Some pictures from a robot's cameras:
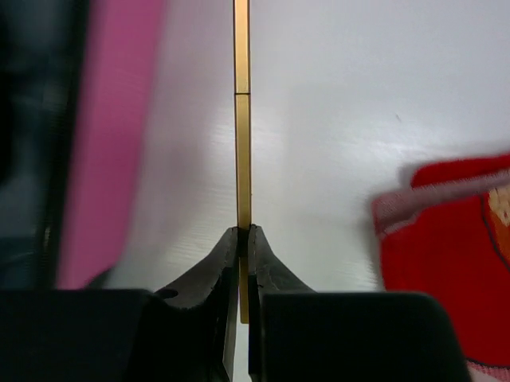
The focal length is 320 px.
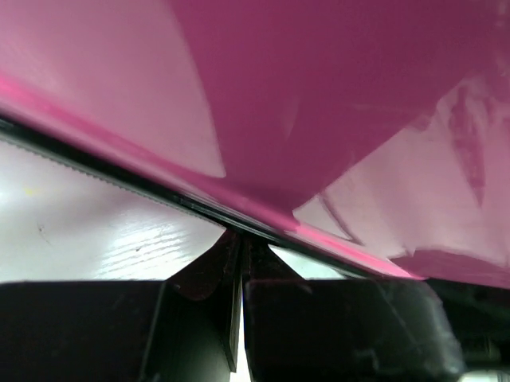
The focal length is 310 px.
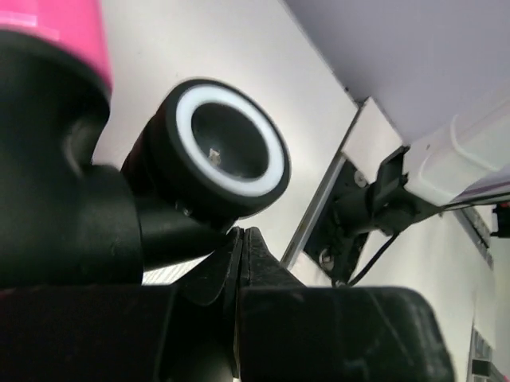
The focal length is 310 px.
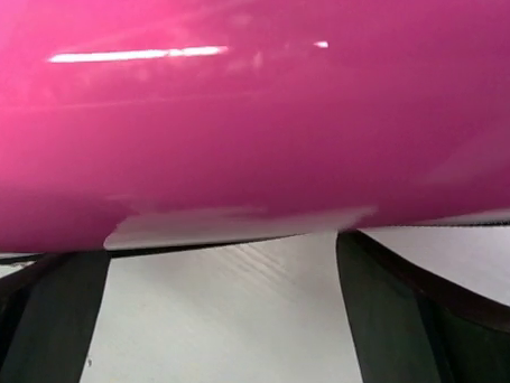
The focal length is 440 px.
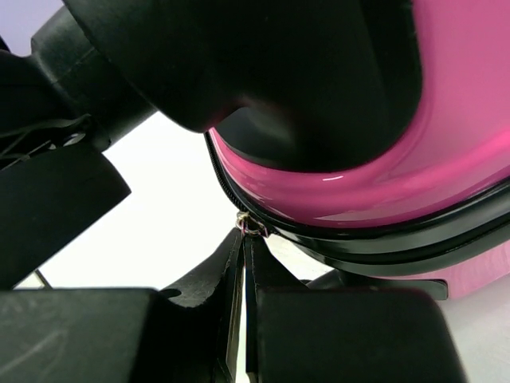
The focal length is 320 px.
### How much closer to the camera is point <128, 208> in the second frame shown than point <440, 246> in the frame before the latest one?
0.047 meters.

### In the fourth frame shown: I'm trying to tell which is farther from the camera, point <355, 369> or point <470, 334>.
Point <355, 369>.

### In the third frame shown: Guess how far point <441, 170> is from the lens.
About 0.296 meters.

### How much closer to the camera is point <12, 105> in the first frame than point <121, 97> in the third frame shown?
0.091 meters.

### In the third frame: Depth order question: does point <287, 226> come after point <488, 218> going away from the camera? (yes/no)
No.

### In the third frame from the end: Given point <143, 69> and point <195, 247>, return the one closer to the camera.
Point <195, 247>.

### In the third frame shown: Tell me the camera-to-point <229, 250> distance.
About 0.109 meters.

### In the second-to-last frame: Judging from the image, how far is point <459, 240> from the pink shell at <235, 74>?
About 0.215 meters.

